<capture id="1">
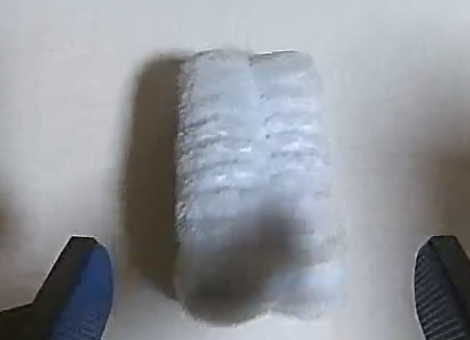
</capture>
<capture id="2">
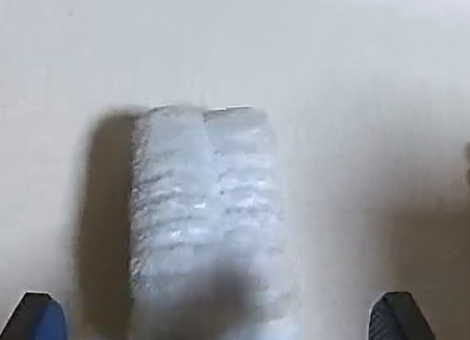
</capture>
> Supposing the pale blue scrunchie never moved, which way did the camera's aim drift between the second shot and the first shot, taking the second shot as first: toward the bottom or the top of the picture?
The bottom.
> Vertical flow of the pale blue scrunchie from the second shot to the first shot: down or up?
Up.
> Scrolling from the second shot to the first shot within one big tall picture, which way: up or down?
Down.
